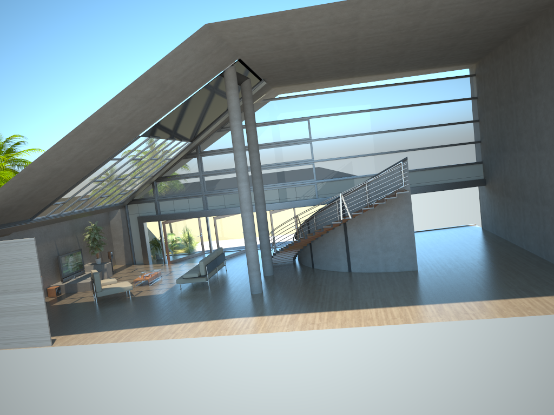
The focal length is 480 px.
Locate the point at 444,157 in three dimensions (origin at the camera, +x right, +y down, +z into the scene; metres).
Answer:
(7.19, -2.15, 20.61)

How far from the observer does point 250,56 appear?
1415 centimetres

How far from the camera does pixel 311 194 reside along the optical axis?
2066 cm

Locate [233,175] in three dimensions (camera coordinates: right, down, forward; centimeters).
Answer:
(-188, -139, 2101)

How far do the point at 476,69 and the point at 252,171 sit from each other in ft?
35.3

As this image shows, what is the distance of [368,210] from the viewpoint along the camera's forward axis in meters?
15.5

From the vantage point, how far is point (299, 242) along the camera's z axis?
53.4ft

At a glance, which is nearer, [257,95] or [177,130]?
[177,130]

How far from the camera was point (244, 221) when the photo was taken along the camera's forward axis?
1460cm

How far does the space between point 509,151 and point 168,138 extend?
1212cm

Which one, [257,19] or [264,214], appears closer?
[257,19]

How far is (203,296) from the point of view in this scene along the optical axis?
15.2 metres

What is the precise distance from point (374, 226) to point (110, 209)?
39.5ft

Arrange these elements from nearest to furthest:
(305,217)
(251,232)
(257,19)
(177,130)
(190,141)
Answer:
1. (257,19)
2. (251,232)
3. (177,130)
4. (190,141)
5. (305,217)

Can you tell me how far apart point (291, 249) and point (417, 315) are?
6797 mm

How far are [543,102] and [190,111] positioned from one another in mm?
10675

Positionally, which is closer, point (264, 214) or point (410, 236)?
point (410, 236)

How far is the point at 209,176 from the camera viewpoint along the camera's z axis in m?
21.2

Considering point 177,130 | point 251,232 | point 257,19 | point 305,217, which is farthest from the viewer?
point 305,217

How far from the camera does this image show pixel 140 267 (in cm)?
2174

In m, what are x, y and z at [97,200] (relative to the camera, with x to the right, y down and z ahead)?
(-6.99, -0.28, 18.64)

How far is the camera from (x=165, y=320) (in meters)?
13.1

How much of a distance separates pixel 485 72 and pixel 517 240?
22.2 ft
